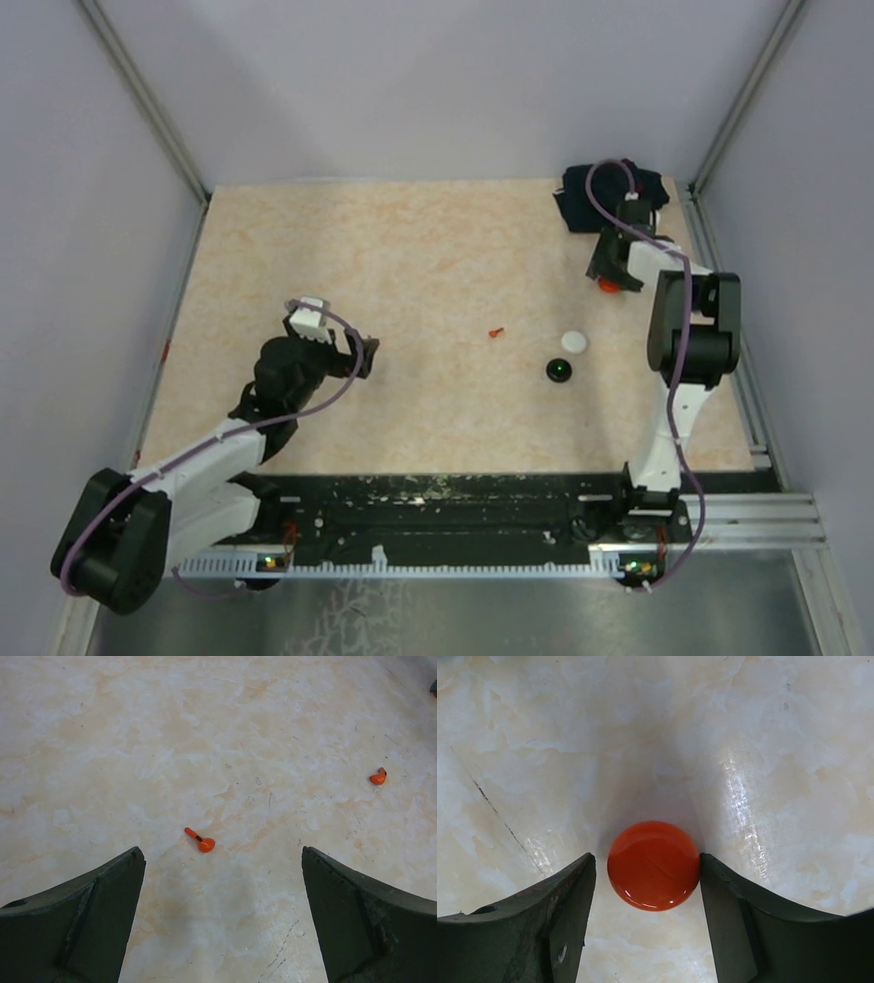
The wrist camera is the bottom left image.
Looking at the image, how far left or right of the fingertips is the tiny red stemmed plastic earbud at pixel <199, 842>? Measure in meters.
It comes to 0.022 m to the left.
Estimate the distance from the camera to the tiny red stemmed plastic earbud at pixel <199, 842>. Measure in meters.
The tiny red stemmed plastic earbud at pixel <199, 842> sits about 0.245 m away.
